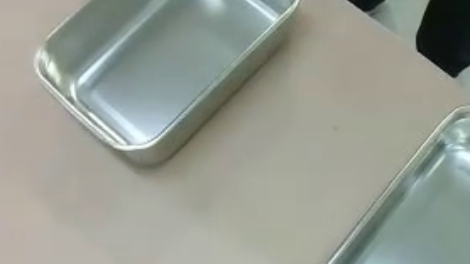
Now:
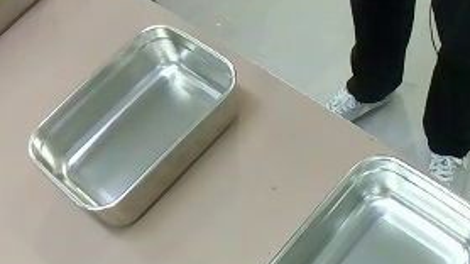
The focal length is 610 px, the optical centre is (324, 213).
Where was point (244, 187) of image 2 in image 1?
[300, 123]
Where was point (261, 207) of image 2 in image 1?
[321, 149]
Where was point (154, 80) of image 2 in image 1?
out of view
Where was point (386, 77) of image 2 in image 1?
out of view
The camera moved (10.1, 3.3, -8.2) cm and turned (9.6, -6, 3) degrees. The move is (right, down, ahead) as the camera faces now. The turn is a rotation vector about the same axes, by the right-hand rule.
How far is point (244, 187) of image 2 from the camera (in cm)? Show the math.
Match in image 1: (300, 123)
Lens distortion: small
With the camera's turn undone = (300, 123) rotated by (-9.6, 6, -3) degrees = (362, 226)
Parallax in x = 362 - 244 = 118 px
Pixels from centre = 362 - 324 = 38 px
Depth = (focal length * move right - pixels from centre * move ahead) / parallax = (610 * 10.1 - 38 * (-8.2)) / 118 = (6161 - (-311.6)) / 118 = 6472.6 / 118 = 54.9 cm
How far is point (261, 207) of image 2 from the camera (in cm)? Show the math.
Match in image 1: (321, 149)
Lens distortion: small
With the camera's turn undone = (321, 149) rotated by (-9.6, 6, -3) degrees = (384, 250)
Parallax in x = 384 - 261 = 123 px
Pixels from centre = 384 - 324 = 60 px
Depth = (focal length * move right - pixels from centre * move ahead) / parallax = (610 * 10.1 - 60 * (-8.2)) / 123 = (6161 - (-492)) / 123 = 6653 / 123 = 54.1 cm
